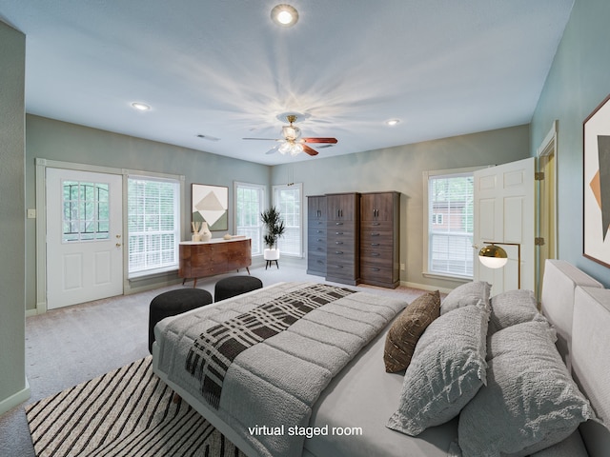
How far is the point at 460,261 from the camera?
15.0 feet

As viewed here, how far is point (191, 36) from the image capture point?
2.03 meters

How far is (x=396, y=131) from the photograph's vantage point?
13.9 ft

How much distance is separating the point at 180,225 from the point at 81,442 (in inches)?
156

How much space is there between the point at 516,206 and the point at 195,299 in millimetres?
3692

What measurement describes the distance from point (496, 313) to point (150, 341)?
2.76 metres

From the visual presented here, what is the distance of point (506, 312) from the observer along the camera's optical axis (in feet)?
4.70

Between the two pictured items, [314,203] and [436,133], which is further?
[314,203]

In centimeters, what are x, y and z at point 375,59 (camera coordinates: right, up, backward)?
(60, 145, -230)

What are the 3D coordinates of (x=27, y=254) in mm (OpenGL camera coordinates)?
(-3691, -348, -3562)

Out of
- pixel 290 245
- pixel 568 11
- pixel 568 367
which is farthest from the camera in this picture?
pixel 290 245

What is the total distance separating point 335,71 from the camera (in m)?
2.49

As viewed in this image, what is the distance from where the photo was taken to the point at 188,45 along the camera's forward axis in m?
2.13

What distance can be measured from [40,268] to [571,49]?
19.5 ft

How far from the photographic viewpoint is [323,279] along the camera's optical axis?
221 inches

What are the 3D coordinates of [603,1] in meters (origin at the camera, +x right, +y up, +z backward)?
(1.41, 1.07, -1.26)

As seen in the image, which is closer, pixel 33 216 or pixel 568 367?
pixel 568 367

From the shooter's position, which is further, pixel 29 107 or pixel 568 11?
pixel 29 107

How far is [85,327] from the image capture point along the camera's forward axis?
321cm

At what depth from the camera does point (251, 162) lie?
21.3 ft

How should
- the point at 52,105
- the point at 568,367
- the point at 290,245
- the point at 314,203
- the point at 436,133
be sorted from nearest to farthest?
1. the point at 568,367
2. the point at 52,105
3. the point at 436,133
4. the point at 314,203
5. the point at 290,245

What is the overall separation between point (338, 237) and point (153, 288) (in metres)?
3.53

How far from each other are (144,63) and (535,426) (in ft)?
10.9
